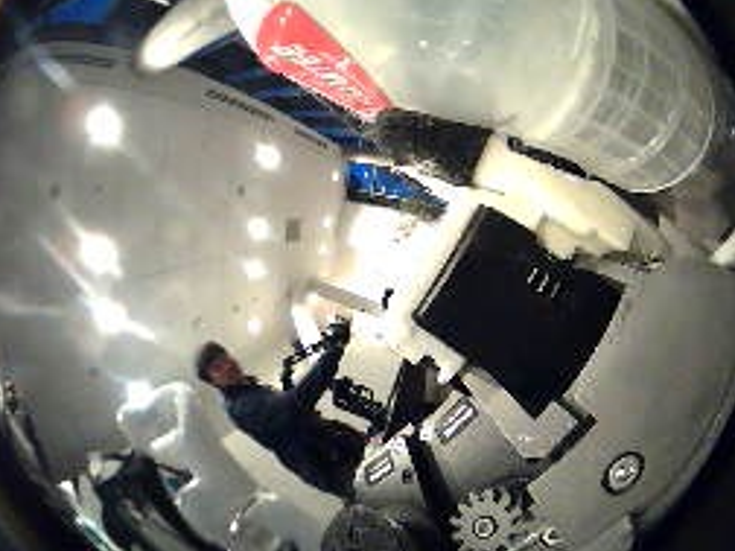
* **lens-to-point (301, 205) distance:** 4.99 metres
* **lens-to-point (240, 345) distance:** 4.30 metres
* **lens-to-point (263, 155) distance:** 3.55 metres
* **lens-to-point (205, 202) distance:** 2.83 metres
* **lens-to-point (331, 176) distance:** 5.72 metres
